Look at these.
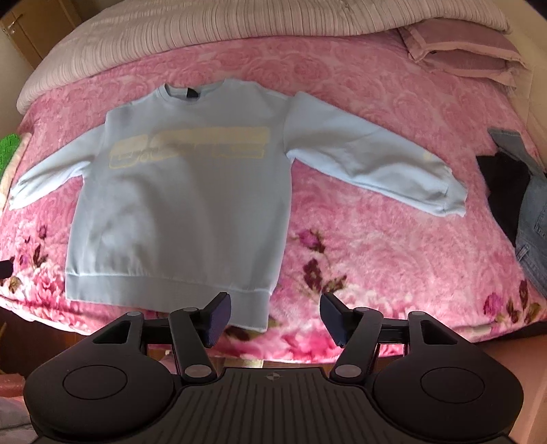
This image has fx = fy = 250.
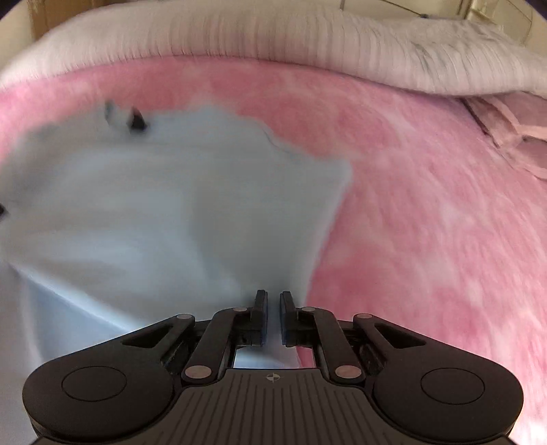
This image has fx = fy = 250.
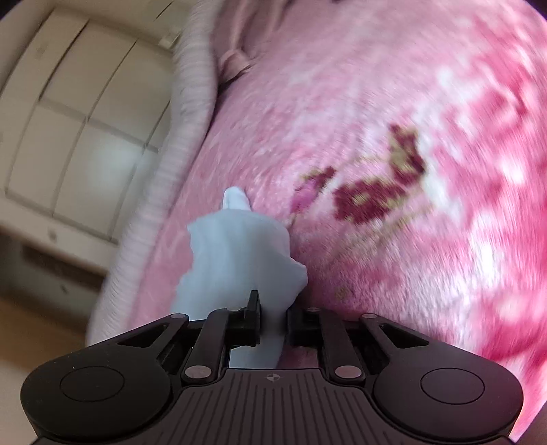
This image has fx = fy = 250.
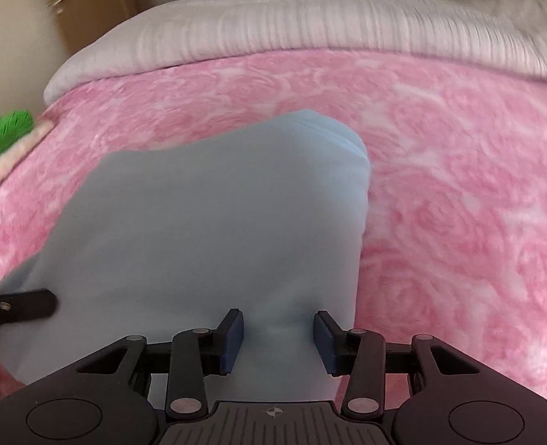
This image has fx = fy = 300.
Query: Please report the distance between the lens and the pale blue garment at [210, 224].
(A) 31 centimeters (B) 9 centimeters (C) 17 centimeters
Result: (C) 17 centimeters
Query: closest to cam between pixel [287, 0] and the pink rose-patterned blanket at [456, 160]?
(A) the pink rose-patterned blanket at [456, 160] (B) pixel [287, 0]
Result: (A) the pink rose-patterned blanket at [456, 160]
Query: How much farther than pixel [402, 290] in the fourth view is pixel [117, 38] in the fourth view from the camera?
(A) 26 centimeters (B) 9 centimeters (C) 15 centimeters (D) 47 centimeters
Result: (D) 47 centimeters
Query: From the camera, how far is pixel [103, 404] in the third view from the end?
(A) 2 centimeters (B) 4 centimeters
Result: (B) 4 centimeters
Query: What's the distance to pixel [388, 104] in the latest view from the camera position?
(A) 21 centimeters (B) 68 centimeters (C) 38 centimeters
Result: (C) 38 centimeters
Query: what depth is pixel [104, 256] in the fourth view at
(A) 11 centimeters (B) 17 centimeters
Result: (B) 17 centimeters
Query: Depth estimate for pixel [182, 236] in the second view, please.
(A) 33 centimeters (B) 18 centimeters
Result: (B) 18 centimeters
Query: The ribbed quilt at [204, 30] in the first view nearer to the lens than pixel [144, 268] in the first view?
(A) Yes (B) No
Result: (B) No
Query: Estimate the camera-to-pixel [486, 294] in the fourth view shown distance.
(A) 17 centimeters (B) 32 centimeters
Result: (A) 17 centimeters
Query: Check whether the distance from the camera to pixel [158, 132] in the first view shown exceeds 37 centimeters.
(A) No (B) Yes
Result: (B) Yes
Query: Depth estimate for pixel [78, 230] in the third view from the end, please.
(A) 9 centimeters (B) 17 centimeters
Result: (B) 17 centimeters
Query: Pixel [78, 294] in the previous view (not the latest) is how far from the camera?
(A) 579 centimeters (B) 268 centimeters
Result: (B) 268 centimeters
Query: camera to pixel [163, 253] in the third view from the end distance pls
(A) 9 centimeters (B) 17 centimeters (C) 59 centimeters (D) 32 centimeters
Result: (B) 17 centimeters
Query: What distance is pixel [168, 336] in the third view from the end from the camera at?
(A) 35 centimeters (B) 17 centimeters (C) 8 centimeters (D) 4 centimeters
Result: (C) 8 centimeters
